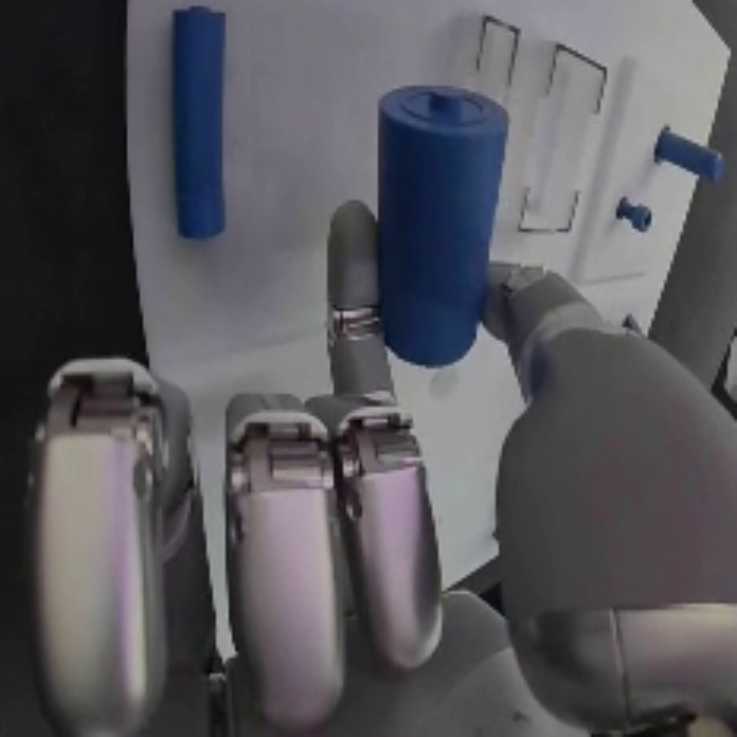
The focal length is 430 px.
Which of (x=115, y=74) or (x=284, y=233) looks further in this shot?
(x=284, y=233)

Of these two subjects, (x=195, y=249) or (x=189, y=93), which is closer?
(x=189, y=93)

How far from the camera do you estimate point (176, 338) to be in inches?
5.45

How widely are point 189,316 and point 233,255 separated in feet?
0.073

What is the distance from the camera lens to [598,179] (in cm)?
19.8

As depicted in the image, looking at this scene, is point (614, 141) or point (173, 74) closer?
point (173, 74)

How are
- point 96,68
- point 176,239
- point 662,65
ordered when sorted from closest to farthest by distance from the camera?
point 96,68
point 176,239
point 662,65

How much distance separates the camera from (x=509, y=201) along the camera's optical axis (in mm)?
161

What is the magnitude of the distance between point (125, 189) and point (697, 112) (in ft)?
1.133

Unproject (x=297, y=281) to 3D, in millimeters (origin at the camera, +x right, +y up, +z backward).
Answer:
(-26, 25, -152)

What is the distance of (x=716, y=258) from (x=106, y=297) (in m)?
0.533

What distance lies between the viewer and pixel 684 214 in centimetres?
27.0

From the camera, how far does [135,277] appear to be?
127 millimetres

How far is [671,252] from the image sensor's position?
284mm

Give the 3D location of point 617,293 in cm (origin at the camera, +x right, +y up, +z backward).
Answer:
(17.4, 4.2, -26.0)

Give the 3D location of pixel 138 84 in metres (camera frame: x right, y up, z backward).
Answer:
(-0.067, 0.061, -0.100)

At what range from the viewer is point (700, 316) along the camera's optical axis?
39.8 centimetres

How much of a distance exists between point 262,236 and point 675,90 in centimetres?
26.1

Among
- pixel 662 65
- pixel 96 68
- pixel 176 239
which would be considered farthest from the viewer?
pixel 662 65

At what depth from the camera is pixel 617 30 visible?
163 millimetres

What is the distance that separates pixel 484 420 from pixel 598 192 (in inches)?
4.93

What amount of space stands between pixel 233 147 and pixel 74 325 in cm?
6.9

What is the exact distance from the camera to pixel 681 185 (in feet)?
0.811
